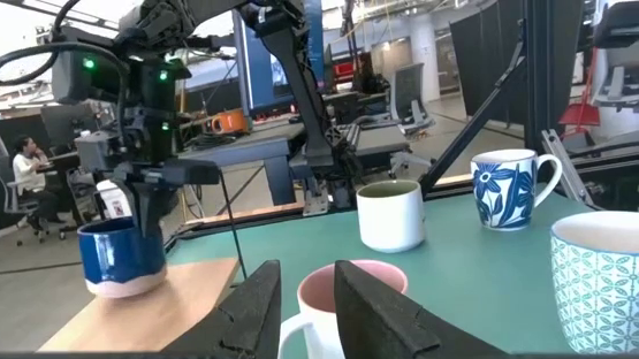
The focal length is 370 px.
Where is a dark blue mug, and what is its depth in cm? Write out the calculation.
Location: (122, 253)
Opposite edges: (81, 265), (163, 249)
Apparent size = sqrt((163 - 81)^2 + (265 - 249)^2) = 84 px
True size: about 10.6 cm
Depth = focal length * true size / apparent size = 370 * 10.6 / 84 = 46.7 cm
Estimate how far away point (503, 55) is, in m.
3.714
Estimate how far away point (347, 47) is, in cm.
428.9
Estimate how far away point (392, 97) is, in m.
3.689
